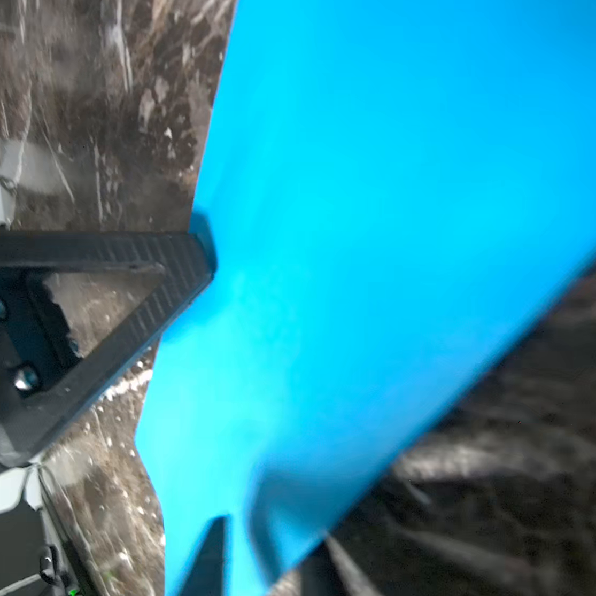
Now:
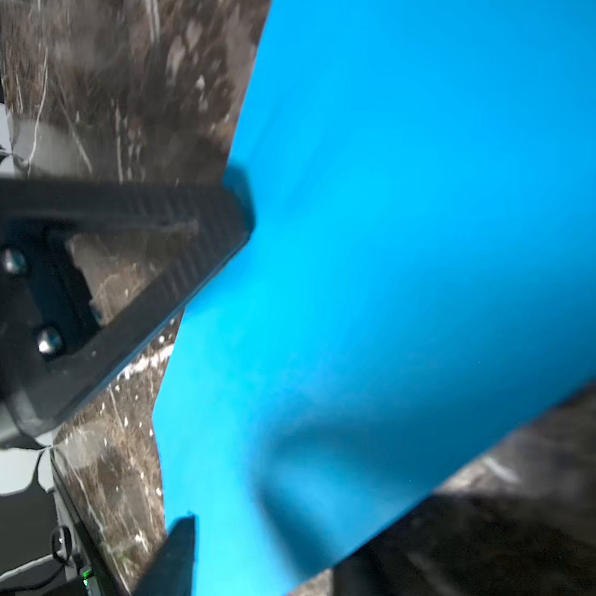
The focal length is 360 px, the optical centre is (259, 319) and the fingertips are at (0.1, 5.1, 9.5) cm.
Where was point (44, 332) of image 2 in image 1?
[20, 371]
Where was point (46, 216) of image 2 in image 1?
[23, 265]
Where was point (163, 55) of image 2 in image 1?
[135, 105]
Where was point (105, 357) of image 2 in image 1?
[77, 392]
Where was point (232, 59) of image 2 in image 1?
[194, 117]
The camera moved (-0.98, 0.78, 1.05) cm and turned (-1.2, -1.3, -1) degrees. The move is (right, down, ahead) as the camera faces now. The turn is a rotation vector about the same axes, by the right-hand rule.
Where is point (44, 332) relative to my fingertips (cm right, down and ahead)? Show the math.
Same point in image 1: (20, 371)
Lens distortion: small, but non-square pixels can throw off triangulation
Estimated depth ≈ 9.1 cm
Right of the camera = (x − centre x) × depth / focal length = (44 − 259) × 9.1 / 360 = -5.4 cm
Down from the camera = (y − centre y) × depth / focal length = (332 − 319) × 9.1 / 360 = 0.3 cm
Offset = (right, down, depth) − fingertips = (-5.4, 0.3, 9.1) − (0.1, 5.1, 9.5) = (-5.5, -4.8, -0.4) cm
Between the fingers? no
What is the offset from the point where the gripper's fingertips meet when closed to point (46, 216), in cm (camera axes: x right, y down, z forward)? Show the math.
Same point in image 1: (23, 265)
Lens distortion: small
With the camera's turn undone = (23, 265) rotated by (1.2, 1.3, 1) degrees = (35, 254)
Parallax in y = 254 − 216 = 38 px
Pixels from centre = 254 − 319 = -65 px
Depth = (focal length × move down − pixels from centre × move ahead) / parallax = (360 × 0.78 − (-65) × 1.05) / 38 = (280.8 − (-68.25)) / 38 = 349.05 / 38 = 9.2 cm
Right of the camera ≈ -5.4 cm
Down from the camera ≈ -2.4 cm
Offset = (right, down, depth) − fingertips = (-5.4, -2.4, 9.2) − (0.1, 5.1, 9.5) = (-5.5, -7.5, -0.3) cm
Between the fingers? no
